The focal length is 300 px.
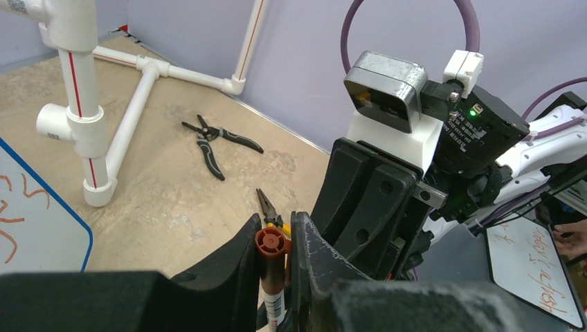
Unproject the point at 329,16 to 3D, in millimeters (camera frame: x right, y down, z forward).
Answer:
(62, -307, 595)

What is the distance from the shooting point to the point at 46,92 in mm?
537

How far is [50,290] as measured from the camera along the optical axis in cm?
3.2

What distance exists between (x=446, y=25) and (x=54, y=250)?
67.1 cm

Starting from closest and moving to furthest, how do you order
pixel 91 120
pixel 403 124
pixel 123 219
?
1. pixel 403 124
2. pixel 91 120
3. pixel 123 219

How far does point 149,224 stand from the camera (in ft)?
1.483

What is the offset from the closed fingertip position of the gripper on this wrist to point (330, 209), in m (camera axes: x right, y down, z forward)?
(0.029, 0.002, 0.042)

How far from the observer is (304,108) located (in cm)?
74.3

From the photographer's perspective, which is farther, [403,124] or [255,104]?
[255,104]

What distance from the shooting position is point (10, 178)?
26.7 centimetres

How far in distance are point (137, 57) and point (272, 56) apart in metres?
0.298

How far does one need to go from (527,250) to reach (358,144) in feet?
2.649

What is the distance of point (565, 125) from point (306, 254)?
15.82 inches

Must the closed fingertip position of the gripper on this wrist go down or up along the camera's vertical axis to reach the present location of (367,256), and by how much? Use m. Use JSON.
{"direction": "down", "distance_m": 0.034}

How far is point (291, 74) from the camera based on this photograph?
0.700 metres

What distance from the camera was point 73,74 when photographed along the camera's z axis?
0.878 ft

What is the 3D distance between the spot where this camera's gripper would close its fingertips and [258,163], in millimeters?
482

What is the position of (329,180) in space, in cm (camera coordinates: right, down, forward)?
(2.1, 0.8, 19.4)

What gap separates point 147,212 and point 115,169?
0.085 meters

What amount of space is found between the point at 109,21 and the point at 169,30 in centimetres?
14.1

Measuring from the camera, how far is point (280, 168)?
63.9cm

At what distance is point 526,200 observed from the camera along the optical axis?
0.642 metres

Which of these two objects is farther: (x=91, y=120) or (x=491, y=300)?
(x=91, y=120)

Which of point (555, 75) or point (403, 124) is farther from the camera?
point (555, 75)

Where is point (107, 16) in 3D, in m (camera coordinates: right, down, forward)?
(-0.463, -0.369, 0.714)

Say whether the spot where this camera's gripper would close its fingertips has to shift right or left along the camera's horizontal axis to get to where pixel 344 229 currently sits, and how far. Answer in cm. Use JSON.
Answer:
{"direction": "right", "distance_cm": 3.8}

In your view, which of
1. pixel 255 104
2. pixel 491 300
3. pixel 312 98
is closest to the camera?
pixel 491 300
